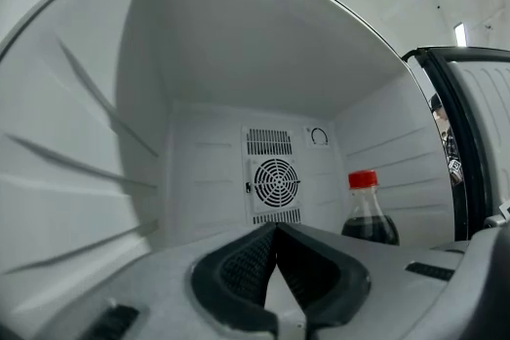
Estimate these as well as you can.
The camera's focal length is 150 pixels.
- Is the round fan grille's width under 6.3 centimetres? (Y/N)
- N
